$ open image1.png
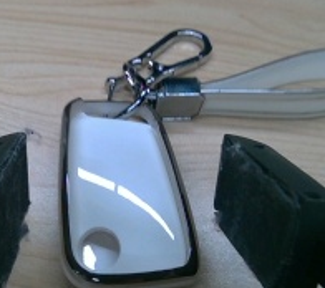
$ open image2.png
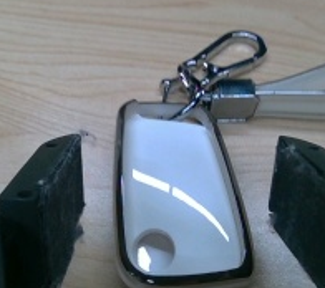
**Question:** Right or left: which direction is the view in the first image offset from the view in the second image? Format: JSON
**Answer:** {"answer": "right"}

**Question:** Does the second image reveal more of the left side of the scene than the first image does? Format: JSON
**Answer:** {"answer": "yes"}

